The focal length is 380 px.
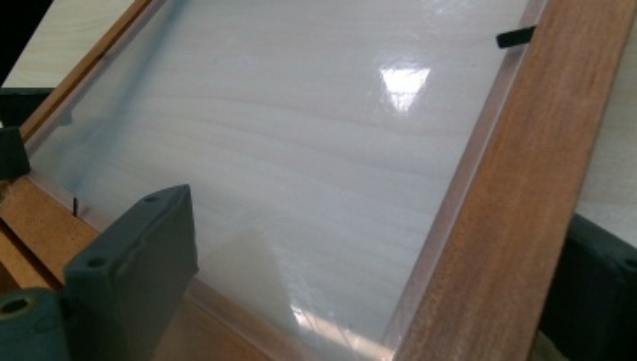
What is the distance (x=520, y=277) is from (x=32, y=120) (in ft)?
0.85

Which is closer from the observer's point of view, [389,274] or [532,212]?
[532,212]

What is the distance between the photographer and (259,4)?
209 millimetres

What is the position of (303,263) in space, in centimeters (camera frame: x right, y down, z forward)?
(-0.5, 2.9, 13.4)

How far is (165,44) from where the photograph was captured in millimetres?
246

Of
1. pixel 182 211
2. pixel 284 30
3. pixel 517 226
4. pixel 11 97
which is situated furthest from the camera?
pixel 11 97

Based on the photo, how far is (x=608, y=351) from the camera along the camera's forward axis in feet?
0.20

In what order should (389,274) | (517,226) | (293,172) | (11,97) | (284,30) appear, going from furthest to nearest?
1. (11,97)
2. (284,30)
3. (293,172)
4. (389,274)
5. (517,226)

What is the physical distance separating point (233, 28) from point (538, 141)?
0.18m

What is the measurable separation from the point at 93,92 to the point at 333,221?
0.23 metres

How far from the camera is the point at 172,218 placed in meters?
0.08

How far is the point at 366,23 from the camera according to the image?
16.3 cm

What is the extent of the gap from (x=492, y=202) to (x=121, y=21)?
27.8 cm

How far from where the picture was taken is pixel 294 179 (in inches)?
5.91

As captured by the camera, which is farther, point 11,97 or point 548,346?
point 11,97

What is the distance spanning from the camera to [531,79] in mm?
76

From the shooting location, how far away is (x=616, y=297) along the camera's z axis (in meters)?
0.06

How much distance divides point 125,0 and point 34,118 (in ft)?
0.48

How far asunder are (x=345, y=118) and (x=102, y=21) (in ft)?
0.93

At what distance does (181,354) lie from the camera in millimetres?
82

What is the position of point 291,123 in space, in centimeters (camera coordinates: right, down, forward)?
(-1.2, -2.4, 16.3)

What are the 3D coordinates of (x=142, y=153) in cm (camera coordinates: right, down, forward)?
(-9.9, -1.5, 21.2)

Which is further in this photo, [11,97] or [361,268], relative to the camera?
[11,97]
